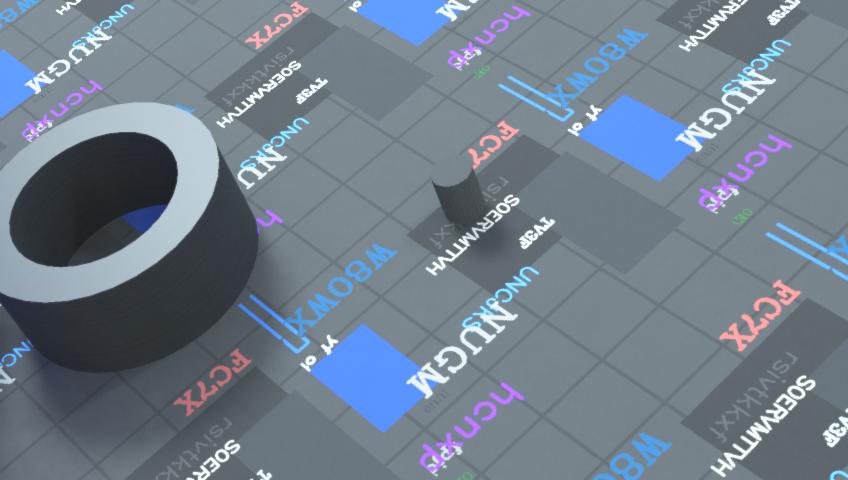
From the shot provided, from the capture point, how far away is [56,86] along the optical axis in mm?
793

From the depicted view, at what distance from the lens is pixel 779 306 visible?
58.1 centimetres

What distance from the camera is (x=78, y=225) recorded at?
703 mm

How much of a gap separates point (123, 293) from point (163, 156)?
83 millimetres

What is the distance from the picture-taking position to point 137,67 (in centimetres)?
78.5

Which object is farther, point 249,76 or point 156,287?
point 249,76

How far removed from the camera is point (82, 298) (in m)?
0.616

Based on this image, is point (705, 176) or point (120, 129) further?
point (120, 129)

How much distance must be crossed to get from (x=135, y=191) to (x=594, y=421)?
25.2 cm

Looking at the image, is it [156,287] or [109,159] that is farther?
[109,159]

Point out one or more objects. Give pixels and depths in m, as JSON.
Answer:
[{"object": "cap", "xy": [457, 189], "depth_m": 0.637}]

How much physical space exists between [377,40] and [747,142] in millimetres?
197

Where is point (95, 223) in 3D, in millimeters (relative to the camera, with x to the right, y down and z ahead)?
(-149, -8, 710)

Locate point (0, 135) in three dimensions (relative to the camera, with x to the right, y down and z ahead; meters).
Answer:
(-0.212, -0.052, 0.779)

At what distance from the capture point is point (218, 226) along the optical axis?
64.0cm

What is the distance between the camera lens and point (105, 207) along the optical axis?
27.86 inches

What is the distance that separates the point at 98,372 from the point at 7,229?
71 mm

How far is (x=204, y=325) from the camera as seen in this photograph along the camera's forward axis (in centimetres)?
65.0
